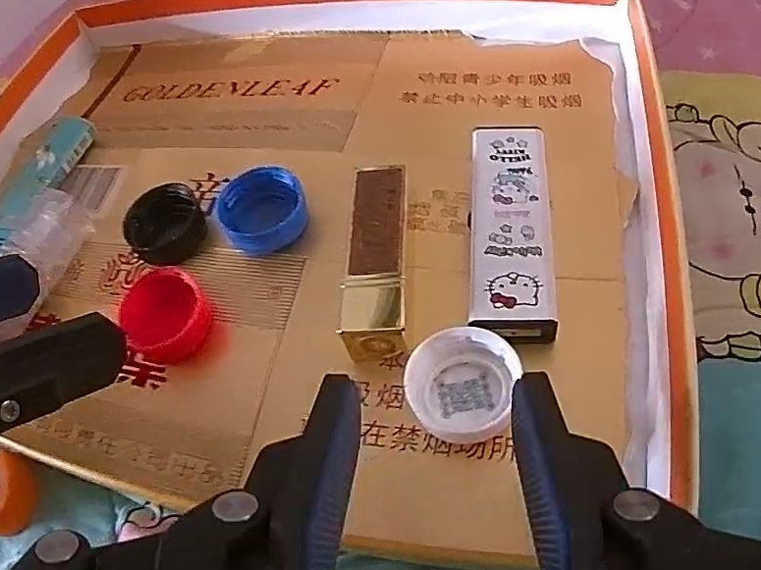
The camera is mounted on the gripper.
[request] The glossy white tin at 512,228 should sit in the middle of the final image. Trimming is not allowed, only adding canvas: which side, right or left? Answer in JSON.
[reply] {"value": "right"}
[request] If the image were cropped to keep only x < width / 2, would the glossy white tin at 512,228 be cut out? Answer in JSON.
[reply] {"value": "yes"}
